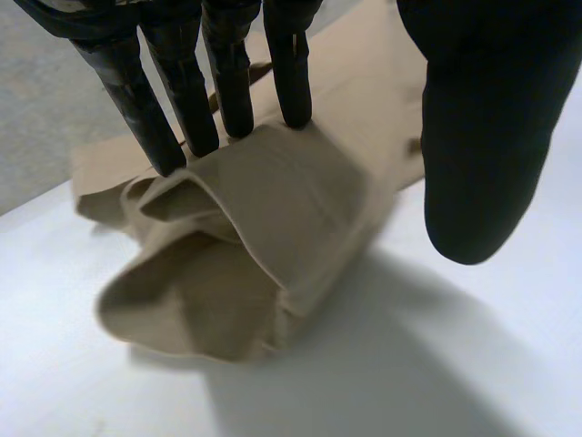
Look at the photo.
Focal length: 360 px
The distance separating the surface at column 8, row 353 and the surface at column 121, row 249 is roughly 91 mm.
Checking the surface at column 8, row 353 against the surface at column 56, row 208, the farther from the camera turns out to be the surface at column 56, row 208.
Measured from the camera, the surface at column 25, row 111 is 550 mm away.
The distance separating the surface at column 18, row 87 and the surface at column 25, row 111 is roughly 34 mm.
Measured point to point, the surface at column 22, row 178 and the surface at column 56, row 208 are 193 mm apart.
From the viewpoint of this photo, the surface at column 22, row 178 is 578 mm away.
